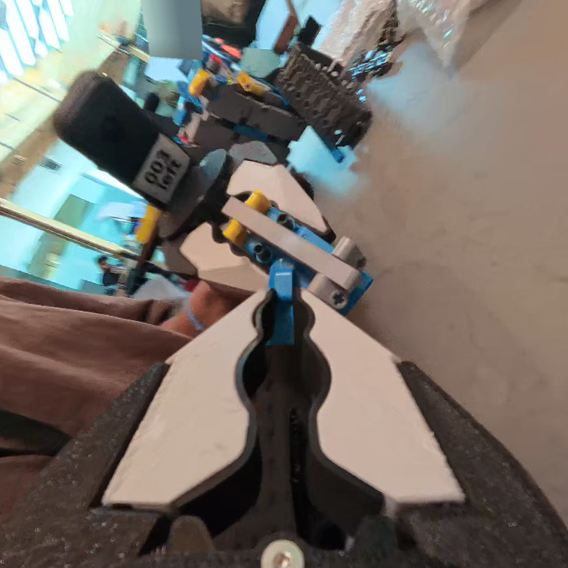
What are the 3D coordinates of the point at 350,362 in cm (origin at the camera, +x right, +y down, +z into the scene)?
(1.7, 2.1, 9.3)

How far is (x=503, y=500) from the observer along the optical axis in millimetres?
59

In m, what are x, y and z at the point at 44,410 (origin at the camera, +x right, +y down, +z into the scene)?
(-0.172, 0.092, 0.254)

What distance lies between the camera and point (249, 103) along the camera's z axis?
1.152 ft

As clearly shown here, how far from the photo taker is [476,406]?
0.515ft

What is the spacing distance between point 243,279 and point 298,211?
0.132 ft

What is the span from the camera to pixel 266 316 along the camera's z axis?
121mm

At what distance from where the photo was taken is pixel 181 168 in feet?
0.907

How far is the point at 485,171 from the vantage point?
0.698ft

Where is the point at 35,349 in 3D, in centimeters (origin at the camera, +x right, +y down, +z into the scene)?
(-20.0, 5.4, 29.3)

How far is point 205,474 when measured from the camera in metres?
0.064

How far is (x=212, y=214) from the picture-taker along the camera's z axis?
0.247 m

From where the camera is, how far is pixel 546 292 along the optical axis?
15.4 centimetres
